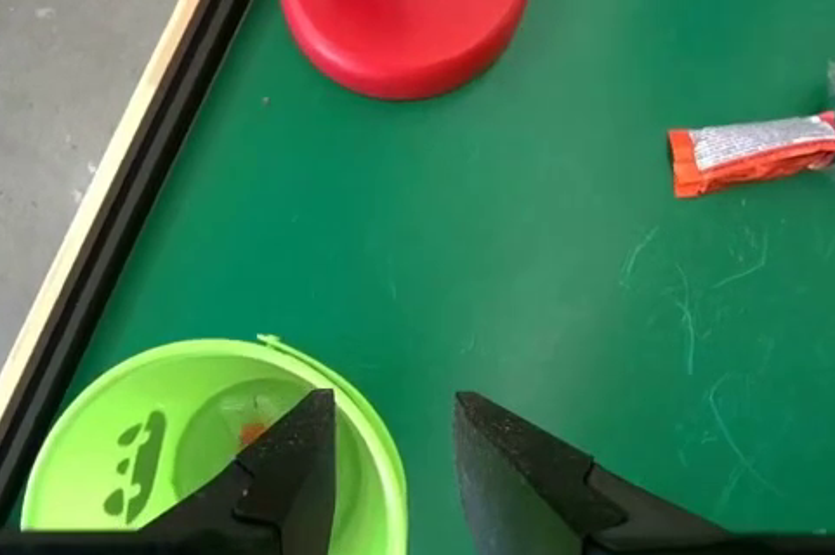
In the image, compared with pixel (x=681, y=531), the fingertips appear higher.
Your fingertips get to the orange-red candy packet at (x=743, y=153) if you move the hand 0.211 meters to the right, 0.035 meters up and 0.227 meters forward.
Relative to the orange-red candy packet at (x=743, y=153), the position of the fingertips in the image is lower.
